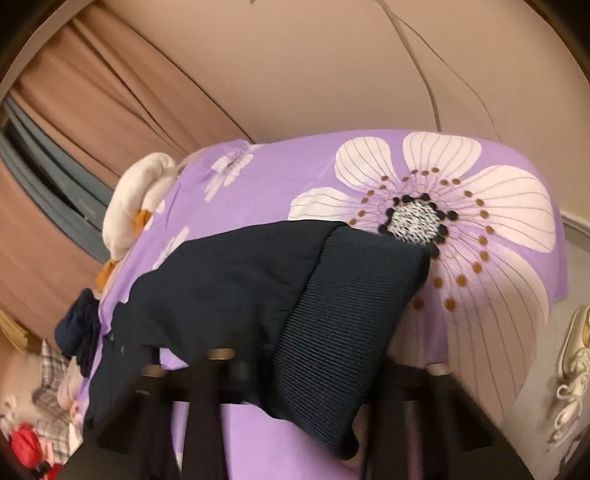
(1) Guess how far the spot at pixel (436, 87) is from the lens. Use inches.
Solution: 14
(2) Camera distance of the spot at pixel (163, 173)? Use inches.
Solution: 28
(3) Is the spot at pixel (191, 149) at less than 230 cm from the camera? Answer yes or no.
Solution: Yes
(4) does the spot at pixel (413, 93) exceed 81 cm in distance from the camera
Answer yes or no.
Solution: No
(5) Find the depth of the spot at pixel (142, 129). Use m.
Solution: 1.01
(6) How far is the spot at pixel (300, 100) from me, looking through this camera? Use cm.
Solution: 75
